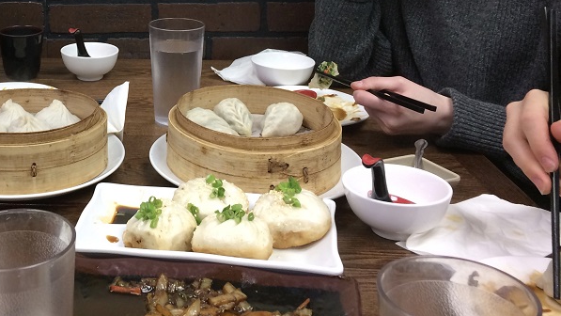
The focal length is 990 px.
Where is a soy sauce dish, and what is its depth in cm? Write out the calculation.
Position in the image: (396, 213)
Edge pixels: (346, 195), (448, 206)
Span in pixels = √((448 - 346)² + (206 - 195)²) = 103 px
Actual span ≈ 10.3 cm
Distance from the camera = focal length × actual span / span in pixels = 990 × 10.3 / 103 = 99.0 cm
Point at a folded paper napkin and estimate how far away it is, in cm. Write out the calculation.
Position in the image: (487, 230)
Edge pixels: (397, 244), (551, 225)
Span in pixels = √((551 - 397)² + (244 - 225)²) = 155 px
Actual span ≈ 15.5 cm
Distance from the camera = focal length × actual span / span in pixels = 990 × 15.5 / 155 = 99.0 cm
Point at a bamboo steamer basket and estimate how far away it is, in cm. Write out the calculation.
Position in the image: (253, 150)
Edge pixels: (168, 134), (341, 153)
Span in pixels = √((341 - 168)² + (153 - 134)²) = 174 px
Actual span ≈ 18.7 cm
Distance from the camera = focal length × actual span / span in pixels = 990 × 18.7 / 174 = 106.4 cm
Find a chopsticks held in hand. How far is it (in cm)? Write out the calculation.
Position in the image: (388, 96)
Edge pixels: (317, 72), (434, 111)
Span in pixels = √((434 - 317)² + (111 - 72)²) = 123 px
Actual span ≈ 15.0 cm
Distance from the camera = focal length × actual span / span in pixels = 990 × 15.0 / 123 = 120.7 cm
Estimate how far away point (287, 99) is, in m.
1.25
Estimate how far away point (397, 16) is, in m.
1.67
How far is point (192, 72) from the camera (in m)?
1.34
